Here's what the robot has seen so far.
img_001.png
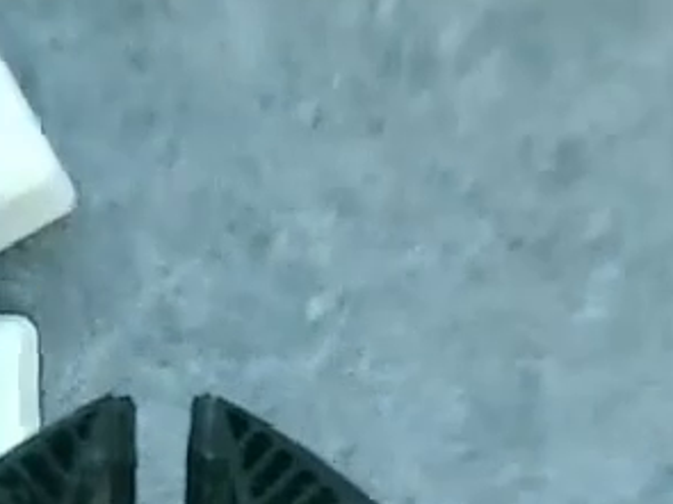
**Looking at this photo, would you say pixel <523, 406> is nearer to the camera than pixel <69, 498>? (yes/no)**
No.

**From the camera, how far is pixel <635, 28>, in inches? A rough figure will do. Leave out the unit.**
8

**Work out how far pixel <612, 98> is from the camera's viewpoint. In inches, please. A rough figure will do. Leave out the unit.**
8

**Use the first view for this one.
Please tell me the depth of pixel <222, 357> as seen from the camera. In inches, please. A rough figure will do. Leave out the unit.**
7

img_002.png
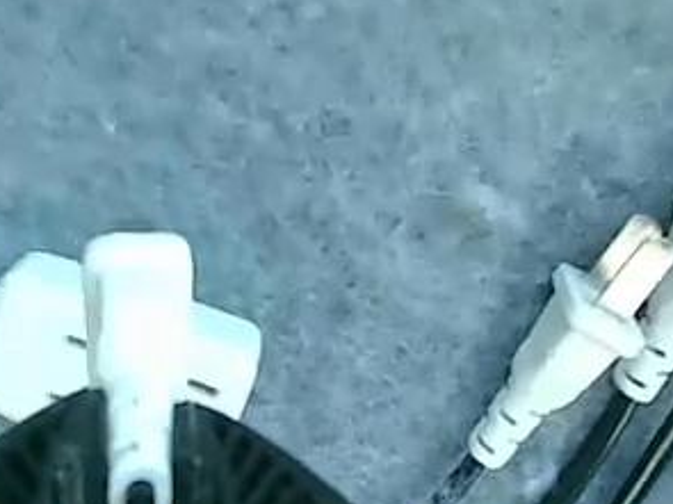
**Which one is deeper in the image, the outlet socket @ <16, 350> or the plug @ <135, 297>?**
outlet socket

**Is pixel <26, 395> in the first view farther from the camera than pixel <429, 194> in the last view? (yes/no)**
No.

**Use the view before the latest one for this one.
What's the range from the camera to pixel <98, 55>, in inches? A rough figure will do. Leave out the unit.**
7

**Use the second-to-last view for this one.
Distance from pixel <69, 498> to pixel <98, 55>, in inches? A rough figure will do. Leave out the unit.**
4

